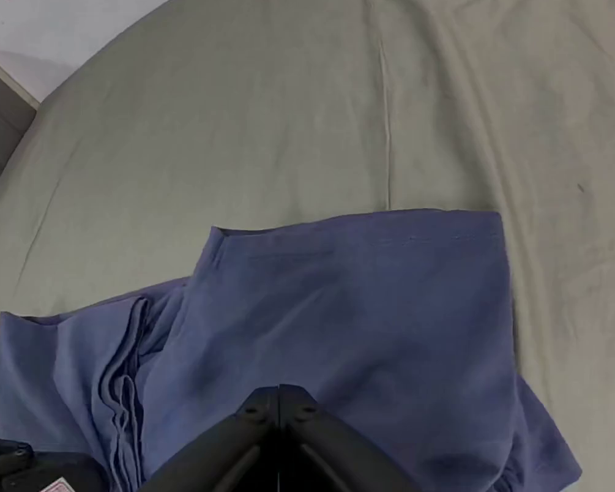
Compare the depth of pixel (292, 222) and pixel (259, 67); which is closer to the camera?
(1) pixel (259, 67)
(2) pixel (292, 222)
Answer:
(2)
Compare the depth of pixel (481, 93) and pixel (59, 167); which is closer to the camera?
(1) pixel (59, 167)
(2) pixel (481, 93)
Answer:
(2)
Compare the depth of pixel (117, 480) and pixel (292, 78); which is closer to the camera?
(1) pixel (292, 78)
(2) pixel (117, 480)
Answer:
(2)
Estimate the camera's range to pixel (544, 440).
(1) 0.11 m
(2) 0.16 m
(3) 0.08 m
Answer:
(1)
